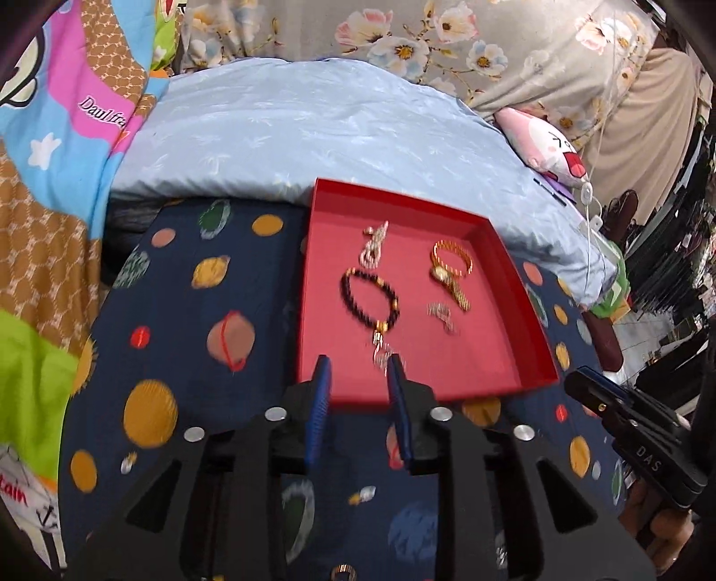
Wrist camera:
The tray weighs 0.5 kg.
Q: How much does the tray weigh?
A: 0.5 kg
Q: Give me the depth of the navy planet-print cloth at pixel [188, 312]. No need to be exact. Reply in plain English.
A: 21 cm, roughly.
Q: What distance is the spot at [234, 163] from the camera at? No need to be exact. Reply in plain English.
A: Its depth is about 29 cm.
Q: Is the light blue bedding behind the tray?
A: Yes, the light blue bedding is behind the tray.
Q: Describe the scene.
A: A red tray holding several pieces of jewelry sits on a navy cloth printed with planets. Light blue bedding and a floral fabric are behind it, with a colorful cloth hanging on the left. Dark gripper jaws reach in from the bottom of the view.
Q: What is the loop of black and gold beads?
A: It is a beaded bracelet.
